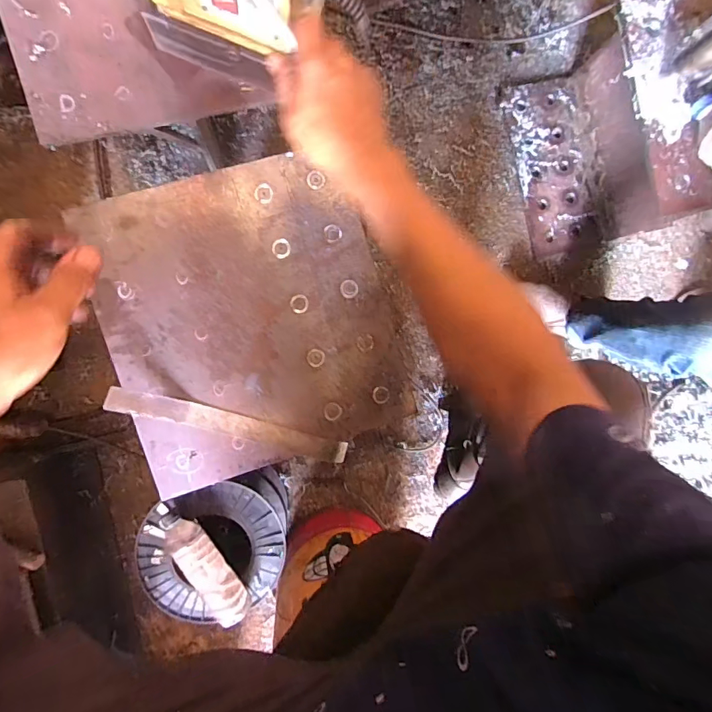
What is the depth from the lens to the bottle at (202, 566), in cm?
76.7
